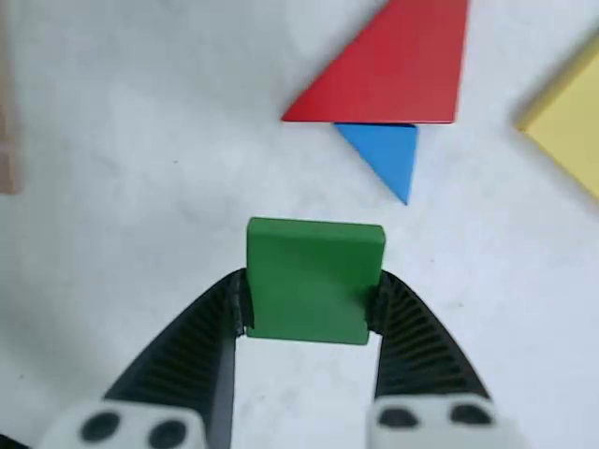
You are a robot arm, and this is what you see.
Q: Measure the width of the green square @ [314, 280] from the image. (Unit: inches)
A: about 1.5 in
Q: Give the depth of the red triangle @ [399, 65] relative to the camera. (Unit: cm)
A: about 15.9 cm
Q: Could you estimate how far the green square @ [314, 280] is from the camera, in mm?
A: about 124 mm
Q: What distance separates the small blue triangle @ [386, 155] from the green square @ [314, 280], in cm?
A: about 7.2 cm
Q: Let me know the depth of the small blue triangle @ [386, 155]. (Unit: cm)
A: about 17.2 cm
